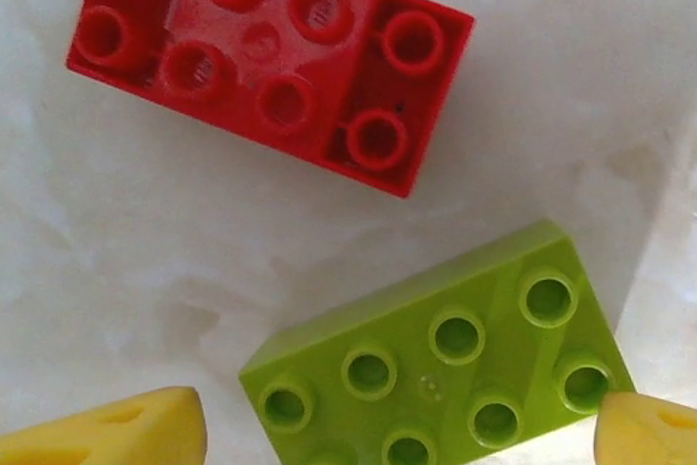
> If the red brick near (268, 36) is dragged toward the lime brick near (433, 366), which side of the red brick near (268, 36) trails, right or left?
left
> Sweeping a sheet leftward across the whole view, which ends up covered first: the lime brick near (433, 366) or the red brick near (268, 36)?
the lime brick
